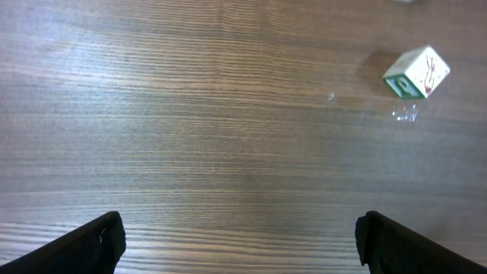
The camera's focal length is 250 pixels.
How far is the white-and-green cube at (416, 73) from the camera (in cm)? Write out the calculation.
True size ≈ 4.0 cm
Edge pixels: (400, 56), (433, 90)
Size in the image = √((433 - 400)² + (90 - 56)²) = 47 px
Depth = focal length × true size / size in the image = 250 × 4.0 / 47 = 21.3 cm
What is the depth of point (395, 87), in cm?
22.2
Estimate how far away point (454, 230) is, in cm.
25.1
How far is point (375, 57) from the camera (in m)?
0.224
